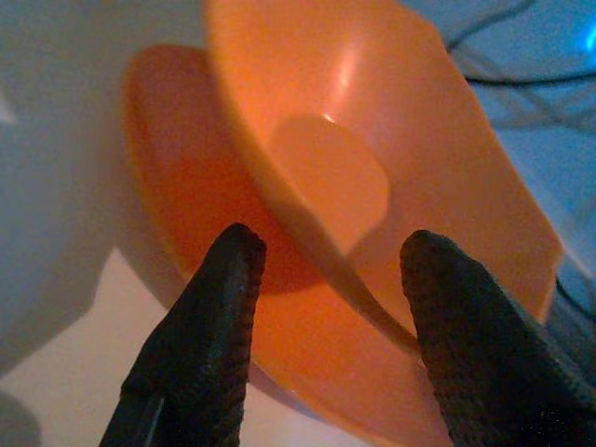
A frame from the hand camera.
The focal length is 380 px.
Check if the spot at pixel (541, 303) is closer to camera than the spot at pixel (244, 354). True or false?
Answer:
False
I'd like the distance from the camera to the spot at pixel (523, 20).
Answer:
About 34.1cm
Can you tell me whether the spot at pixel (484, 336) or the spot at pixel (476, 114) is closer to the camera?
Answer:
The spot at pixel (484, 336)
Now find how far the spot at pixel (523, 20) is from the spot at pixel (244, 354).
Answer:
About 40.4cm
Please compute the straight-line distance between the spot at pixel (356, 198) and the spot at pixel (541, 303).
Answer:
About 9.6cm
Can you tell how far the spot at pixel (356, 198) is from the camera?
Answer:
About 19.3cm
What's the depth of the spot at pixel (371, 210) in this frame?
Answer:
About 19.4cm
